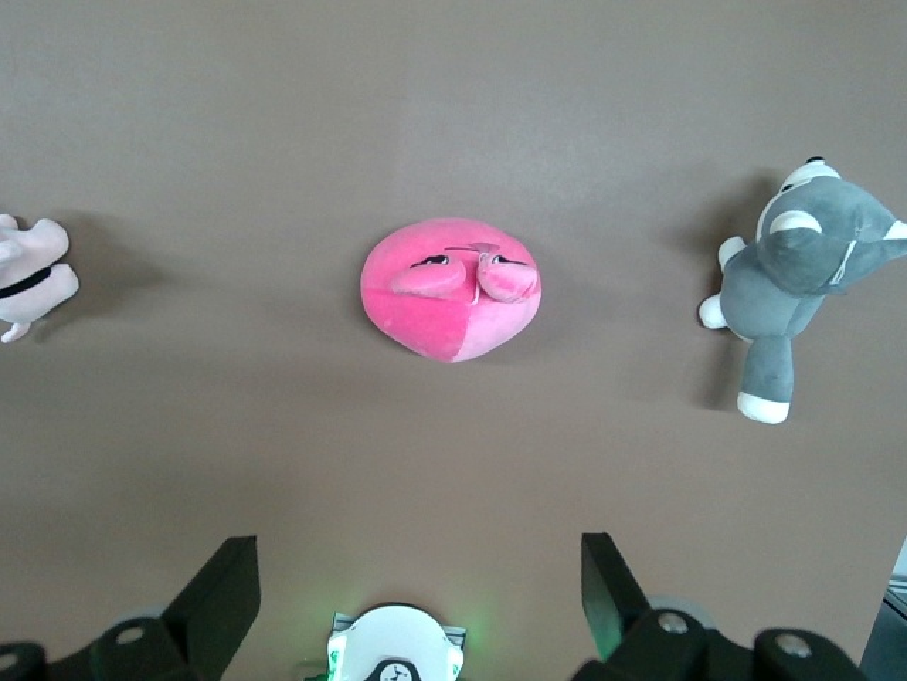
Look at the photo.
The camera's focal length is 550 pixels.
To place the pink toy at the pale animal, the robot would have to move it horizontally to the left in the image.
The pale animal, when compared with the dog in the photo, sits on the left.
